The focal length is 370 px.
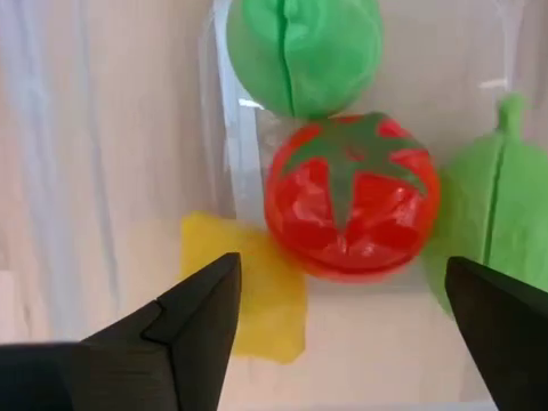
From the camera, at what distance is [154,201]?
0.524 feet

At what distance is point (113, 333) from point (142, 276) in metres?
0.11

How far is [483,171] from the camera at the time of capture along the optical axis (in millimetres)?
108

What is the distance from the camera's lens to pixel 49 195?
0.16 metres

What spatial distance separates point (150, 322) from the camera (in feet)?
0.22

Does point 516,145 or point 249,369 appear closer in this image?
point 516,145

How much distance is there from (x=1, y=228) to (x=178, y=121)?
0.09 meters

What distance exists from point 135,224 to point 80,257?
2.9 centimetres

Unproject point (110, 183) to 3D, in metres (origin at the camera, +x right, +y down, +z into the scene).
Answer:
(-0.068, -0.009, 0.161)

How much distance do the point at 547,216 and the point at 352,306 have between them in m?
0.08

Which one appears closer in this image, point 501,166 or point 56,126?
point 501,166

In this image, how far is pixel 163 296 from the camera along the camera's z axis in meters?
0.08

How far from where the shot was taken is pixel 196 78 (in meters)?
0.15

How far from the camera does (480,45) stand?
136 millimetres

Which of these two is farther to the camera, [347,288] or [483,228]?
[347,288]

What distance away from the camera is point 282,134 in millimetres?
149

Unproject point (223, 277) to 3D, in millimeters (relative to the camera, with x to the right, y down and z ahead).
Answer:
(-12, 17, 88)
